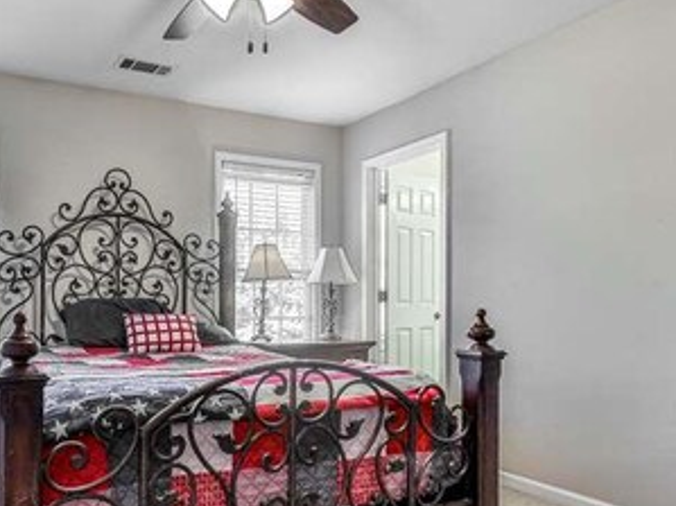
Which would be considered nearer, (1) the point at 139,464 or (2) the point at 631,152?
(1) the point at 139,464

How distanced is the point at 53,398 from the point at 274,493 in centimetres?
76

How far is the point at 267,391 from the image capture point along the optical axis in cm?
213

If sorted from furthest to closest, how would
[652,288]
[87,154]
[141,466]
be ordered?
[87,154], [652,288], [141,466]

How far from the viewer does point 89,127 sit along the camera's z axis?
13.9 ft

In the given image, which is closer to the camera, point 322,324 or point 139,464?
point 139,464

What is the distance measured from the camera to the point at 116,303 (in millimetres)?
3916

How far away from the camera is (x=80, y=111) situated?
4.21 m

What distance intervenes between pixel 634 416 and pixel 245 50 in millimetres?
2849

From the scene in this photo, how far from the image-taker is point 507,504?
137 inches

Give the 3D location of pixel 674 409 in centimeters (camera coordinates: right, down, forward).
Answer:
(151, 73, 309)

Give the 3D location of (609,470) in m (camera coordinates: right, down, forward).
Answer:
(1.32, 1.10, 3.30)

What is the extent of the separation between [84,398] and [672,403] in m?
2.63

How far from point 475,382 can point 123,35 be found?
104 inches

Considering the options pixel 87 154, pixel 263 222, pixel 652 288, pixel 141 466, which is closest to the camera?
pixel 141 466

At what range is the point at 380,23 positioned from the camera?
3579 millimetres

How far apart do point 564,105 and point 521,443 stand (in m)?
1.90

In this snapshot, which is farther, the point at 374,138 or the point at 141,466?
the point at 374,138

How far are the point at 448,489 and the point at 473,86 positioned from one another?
273 cm

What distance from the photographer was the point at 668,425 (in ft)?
10.2

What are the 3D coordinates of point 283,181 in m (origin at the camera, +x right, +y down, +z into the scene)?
(-0.47, -0.56, 5.18)

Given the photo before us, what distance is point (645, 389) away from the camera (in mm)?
3207

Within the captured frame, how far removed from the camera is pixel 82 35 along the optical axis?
347 cm
